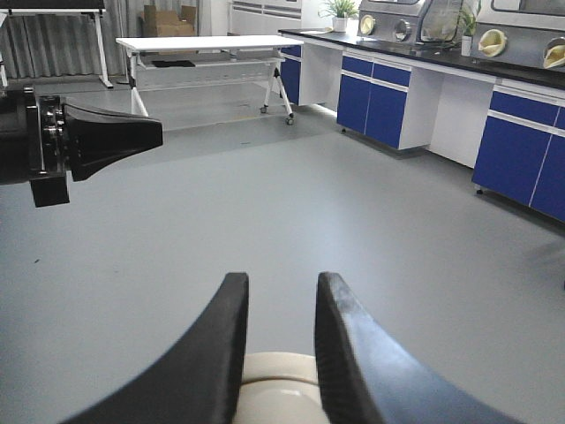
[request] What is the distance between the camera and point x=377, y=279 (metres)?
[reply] It's about 1.875m away.
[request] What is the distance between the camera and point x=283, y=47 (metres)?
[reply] It's about 3.884m away.
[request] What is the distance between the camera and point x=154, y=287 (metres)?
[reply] It's about 1.768m away.
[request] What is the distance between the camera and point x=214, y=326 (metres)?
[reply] It's about 0.090m away.
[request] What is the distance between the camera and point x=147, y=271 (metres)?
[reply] It's about 1.865m away.
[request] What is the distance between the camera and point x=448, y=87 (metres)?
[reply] It's about 3.074m away.
